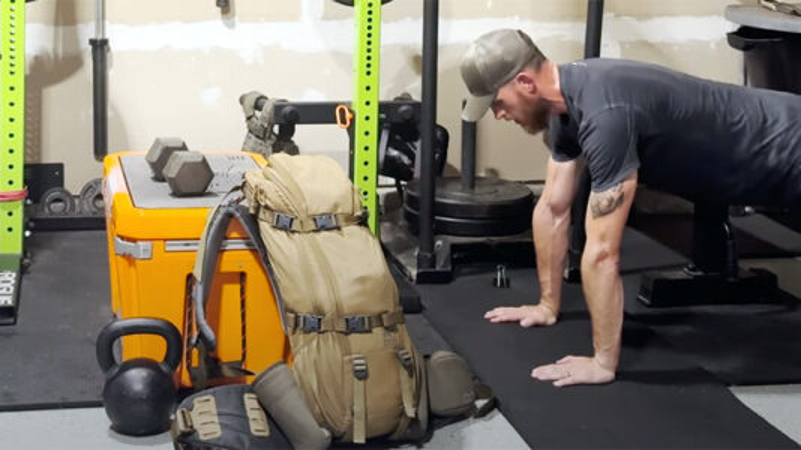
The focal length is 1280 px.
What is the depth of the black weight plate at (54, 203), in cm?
531.2
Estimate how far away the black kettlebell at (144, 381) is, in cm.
338.3
